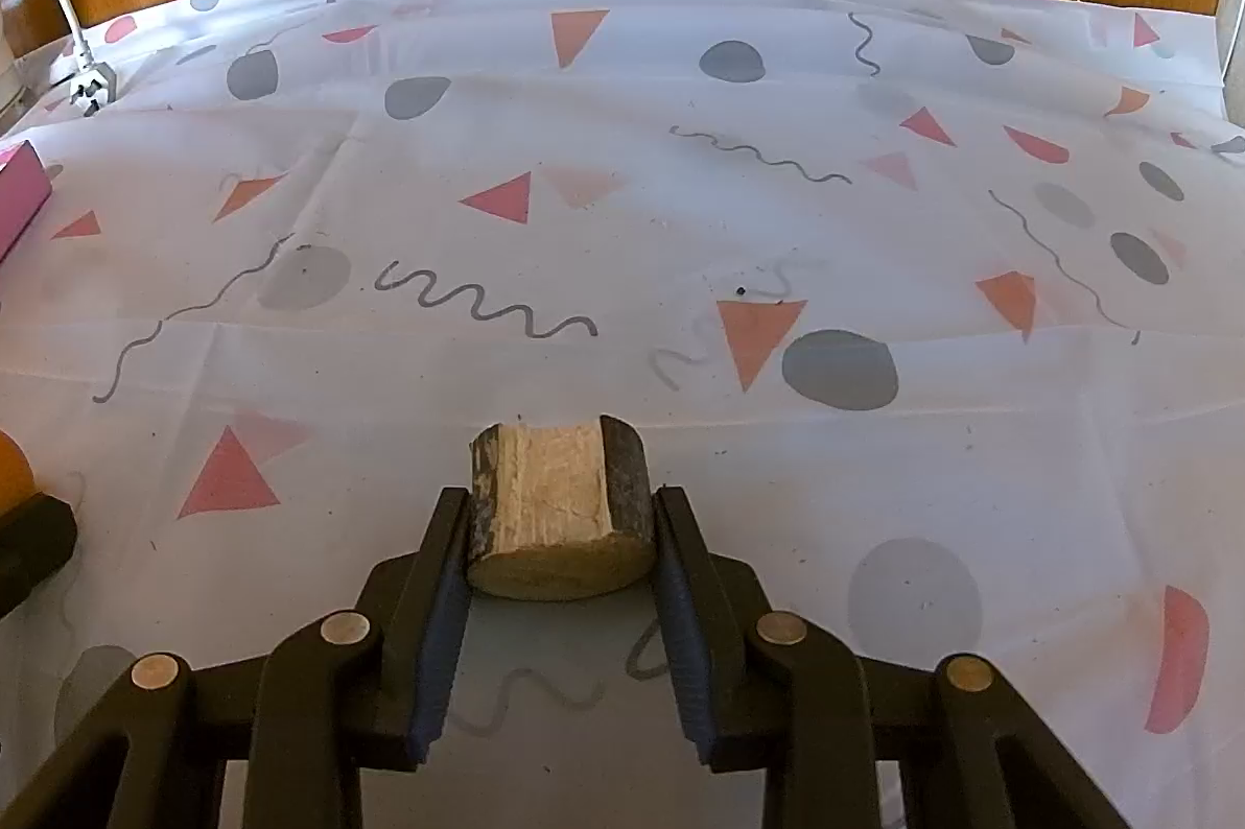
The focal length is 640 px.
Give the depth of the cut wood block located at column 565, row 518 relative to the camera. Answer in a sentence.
The z-distance from the camera to the cut wood block located at column 565, row 518 is 10.0 centimetres.
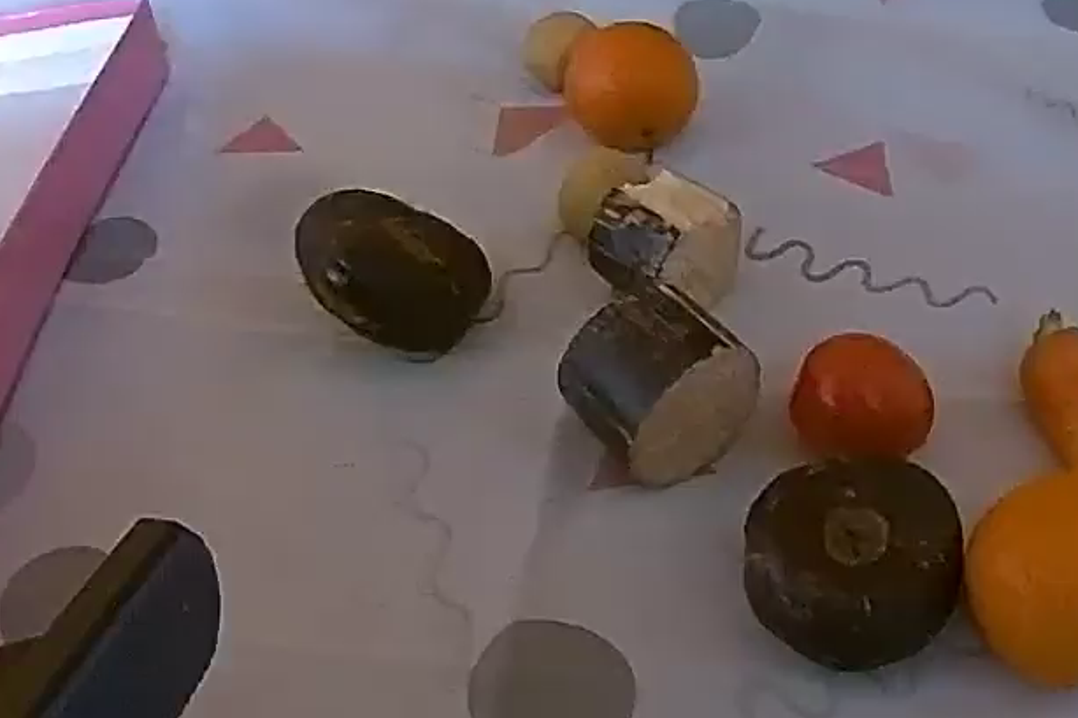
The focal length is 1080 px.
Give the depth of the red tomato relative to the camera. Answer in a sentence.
The z-distance from the camera to the red tomato is 21.8 centimetres.
